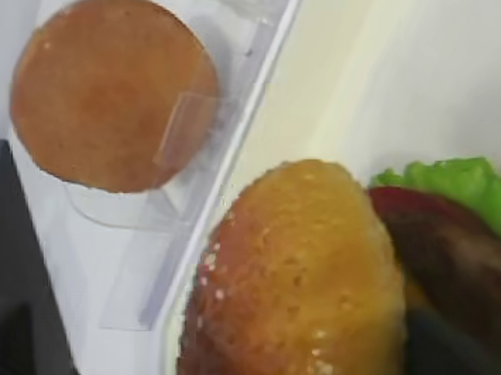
What direction, left or right, puts the gripper in line with the dark patty at (x=481, y=289)? Answer in JSON. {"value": "right"}
how far ahead of the gripper tips is the dark patty at (x=481, y=289) along its axis
(in inches) Answer in JSON. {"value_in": 1.1}
